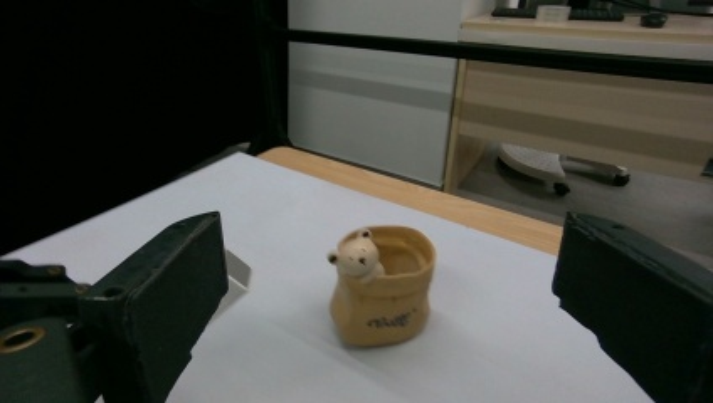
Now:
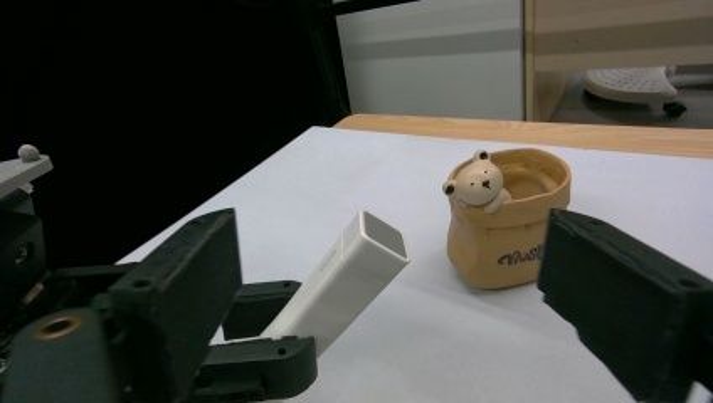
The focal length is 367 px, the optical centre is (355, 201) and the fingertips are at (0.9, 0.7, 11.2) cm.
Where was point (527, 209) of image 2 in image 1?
[394, 284]
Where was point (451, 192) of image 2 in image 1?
[334, 261]
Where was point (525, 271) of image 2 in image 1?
[390, 334]
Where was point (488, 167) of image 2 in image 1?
[367, 245]
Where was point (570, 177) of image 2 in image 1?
[435, 260]
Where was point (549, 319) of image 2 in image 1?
[401, 379]
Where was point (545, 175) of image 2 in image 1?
[420, 253]
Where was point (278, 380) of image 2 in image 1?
out of view
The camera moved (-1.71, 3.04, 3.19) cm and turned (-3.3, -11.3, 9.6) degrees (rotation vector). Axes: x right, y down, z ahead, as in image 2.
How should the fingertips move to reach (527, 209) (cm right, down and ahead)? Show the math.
Same point in image 1: (394, 284)
Lens distortion: small
Corrected for the turn = (394, 284) rotated by (3.3, 11.3, -9.6) degrees = (481, 251)
Shift in x = 481 - 527 = -46 px
Pixels from centre = 481 - 355 = 126 px
Depth = (focal length * move right - pixels from centre * move ahead) / shift = (367 * (-1.71) - 126 * 3.19) / (-46) = (-627.57 - 401.94) / (-46) = -1029.51 / (-46) = 22.4 cm
Right of the camera = (x - centre x) * depth / focal length = (527 - 355) * 22.4 / 367 = 10.5 cm
Down from the camera = (y - centre y) * depth / focal length = (209 - 201) * 22.4 / 367 = 0.5 cm
From the fingertips = (right, down, depth) - fingertips = (10.5, 0.5, 22.4) - (0.9, 0.7, 11.2) = (9.6, -0.2, 11.2) cm
Is that point where the fingertips would close? no
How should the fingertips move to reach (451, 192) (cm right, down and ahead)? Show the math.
Same point in image 1: (334, 261)
Lens distortion: small
Corrected for the turn = (334, 261) rotated by (3.3, 11.3, -9.6) degrees = (415, 237)
Shift in y = 237 - 192 = 45 px
Pixels from centre = 237 - 201 = 36 px
Depth = (focal length * move down - pixels from centre * move ahead) / shift = (367 * 3.04 - 36 * 3.19) / 45 = (1115.68 - 114.84) / 45 = 1000.84 / 45 = 22.2 cm
Right of the camera = (x - centre x) * depth / focal length = (451 - 355) * 22.2 / 367 = 5.8 cm
Down from the camera = (y - centre y) * depth / focal length = (192 - 201) * 22.2 / 367 = -0.5 cm
From the fingertips = (right, down, depth) - fingertips = (5.8, -0.5, 22.2) - (0.9, 0.7, 11.2) = (4.9, -1.2, 11.0) cm
Is that point where the fingertips would close? no
